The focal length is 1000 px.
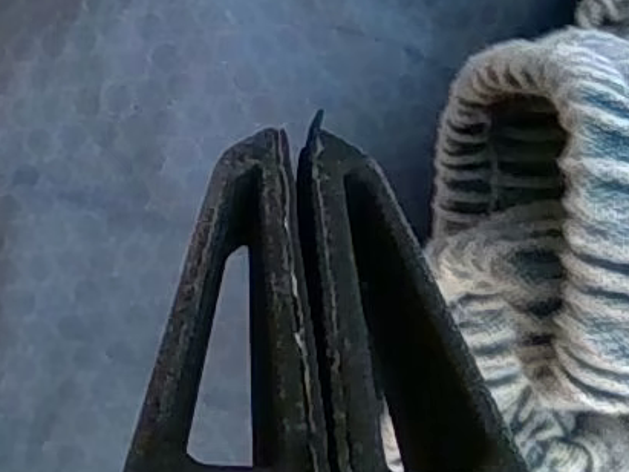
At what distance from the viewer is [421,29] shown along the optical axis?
0.241 metres

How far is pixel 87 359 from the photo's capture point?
0.720 ft

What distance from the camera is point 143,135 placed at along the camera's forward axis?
0.714ft

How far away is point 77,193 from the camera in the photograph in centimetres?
21.7

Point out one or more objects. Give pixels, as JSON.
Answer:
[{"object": "ribbed cuffs", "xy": [603, 244]}]

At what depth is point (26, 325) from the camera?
21.7cm

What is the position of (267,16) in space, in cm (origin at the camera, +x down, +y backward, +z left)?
(-5.0, -22.3, 1.2)

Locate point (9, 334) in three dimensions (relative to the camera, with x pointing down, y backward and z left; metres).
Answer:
(0.022, -0.216, 0.069)

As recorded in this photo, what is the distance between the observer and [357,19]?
0.232 meters

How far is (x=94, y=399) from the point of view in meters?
0.220

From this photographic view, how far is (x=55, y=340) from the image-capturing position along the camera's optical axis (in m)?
0.218
